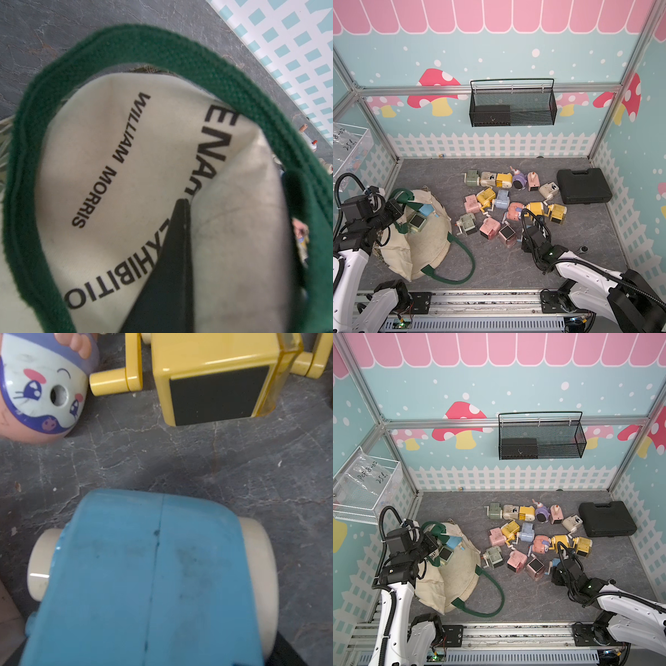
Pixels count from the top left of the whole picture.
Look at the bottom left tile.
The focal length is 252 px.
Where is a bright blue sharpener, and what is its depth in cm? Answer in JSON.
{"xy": [146, 601], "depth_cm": 6.2}
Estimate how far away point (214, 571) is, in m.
0.068
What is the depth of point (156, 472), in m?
0.144
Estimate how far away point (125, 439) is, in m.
0.152
